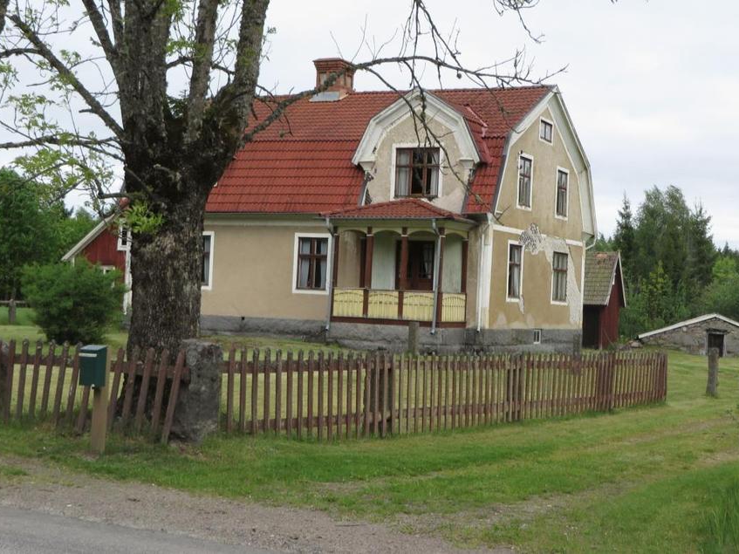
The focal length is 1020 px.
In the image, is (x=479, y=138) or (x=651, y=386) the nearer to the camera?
(x=651, y=386)

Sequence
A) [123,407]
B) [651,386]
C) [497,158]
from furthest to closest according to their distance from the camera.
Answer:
[497,158]
[651,386]
[123,407]

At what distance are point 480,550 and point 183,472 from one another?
11.8 ft

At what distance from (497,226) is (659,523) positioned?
66.3ft

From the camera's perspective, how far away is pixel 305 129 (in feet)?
103

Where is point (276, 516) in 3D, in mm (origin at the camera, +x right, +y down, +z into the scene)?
(-778, 1999, 8513)

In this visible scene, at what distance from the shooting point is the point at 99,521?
811 cm

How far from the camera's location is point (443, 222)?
2677cm

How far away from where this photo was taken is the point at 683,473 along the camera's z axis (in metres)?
11.7

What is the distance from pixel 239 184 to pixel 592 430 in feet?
57.2

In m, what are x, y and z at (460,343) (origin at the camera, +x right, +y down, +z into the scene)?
(2.49, 1.82, 27.98)

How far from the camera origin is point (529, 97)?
29964 millimetres

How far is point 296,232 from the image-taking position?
2977 centimetres

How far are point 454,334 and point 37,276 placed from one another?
10901 millimetres

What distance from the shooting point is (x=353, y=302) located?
28.3 meters

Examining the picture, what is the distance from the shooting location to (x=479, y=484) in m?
10.0

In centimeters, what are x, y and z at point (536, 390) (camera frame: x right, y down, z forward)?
(267, 182, 1631)

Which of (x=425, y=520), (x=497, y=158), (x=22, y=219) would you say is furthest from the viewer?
(x=22, y=219)

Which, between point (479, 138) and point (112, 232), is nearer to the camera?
point (112, 232)

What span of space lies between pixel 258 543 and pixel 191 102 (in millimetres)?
5858

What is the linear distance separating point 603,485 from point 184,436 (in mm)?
4467

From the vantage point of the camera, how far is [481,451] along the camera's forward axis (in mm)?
12348

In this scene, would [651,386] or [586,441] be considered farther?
[651,386]
